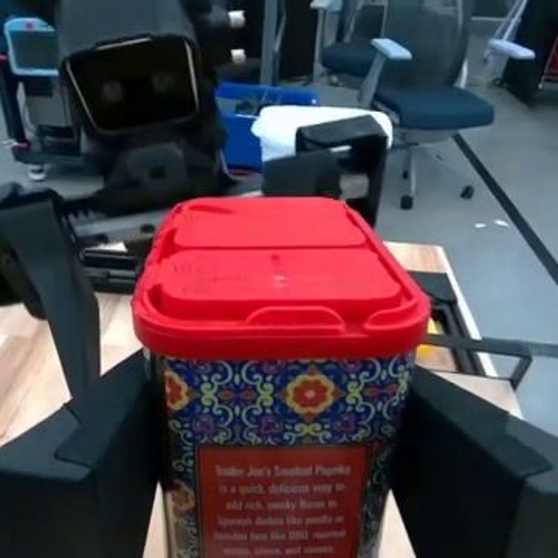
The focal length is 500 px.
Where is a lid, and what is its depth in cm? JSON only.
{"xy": [275, 281], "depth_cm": 7.9}
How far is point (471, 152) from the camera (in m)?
3.092
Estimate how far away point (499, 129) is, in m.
3.441
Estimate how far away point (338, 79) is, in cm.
293.6
